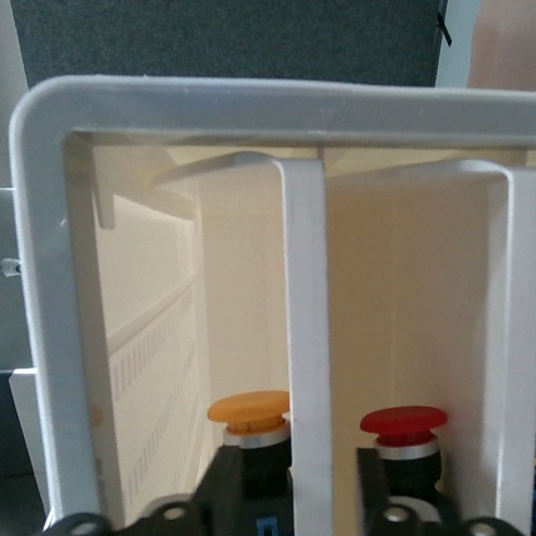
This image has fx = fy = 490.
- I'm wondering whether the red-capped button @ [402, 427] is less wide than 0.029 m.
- yes
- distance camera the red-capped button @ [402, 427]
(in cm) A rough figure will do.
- 21 cm
